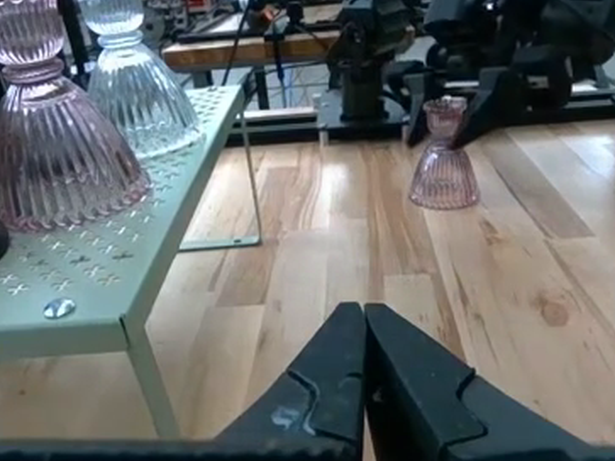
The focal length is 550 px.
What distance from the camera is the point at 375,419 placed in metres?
0.090

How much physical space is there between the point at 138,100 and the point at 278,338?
0.176 metres

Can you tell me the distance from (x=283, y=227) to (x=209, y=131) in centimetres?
19.7

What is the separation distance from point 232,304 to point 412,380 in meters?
0.348

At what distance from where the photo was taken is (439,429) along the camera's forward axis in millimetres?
60

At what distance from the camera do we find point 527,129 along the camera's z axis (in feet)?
2.360

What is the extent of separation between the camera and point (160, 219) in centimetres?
24.2

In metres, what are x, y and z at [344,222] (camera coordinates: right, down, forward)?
(0.035, -0.007, 0.513)

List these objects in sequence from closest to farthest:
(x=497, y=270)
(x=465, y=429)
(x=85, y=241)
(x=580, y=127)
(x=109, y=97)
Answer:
(x=465, y=429) → (x=85, y=241) → (x=109, y=97) → (x=497, y=270) → (x=580, y=127)

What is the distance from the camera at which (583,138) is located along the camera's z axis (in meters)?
0.676

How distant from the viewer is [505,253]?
43.6 cm

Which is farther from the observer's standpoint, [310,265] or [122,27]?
[310,265]

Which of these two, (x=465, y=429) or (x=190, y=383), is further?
(x=190, y=383)

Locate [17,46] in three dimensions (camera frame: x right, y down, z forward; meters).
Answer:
(-0.131, -0.083, 0.251)

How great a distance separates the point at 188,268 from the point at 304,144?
32.5 centimetres

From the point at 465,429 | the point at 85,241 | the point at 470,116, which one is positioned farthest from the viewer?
the point at 470,116

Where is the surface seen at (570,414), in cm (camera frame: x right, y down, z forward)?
(14.0, 9.8, 28.5)

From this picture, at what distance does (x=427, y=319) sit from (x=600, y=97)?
64.0 cm

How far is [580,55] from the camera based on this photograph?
469 millimetres

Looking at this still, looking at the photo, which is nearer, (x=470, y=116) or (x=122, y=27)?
(x=122, y=27)

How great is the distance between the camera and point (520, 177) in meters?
0.569

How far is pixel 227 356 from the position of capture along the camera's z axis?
1.177 ft

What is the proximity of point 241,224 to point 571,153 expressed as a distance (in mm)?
383
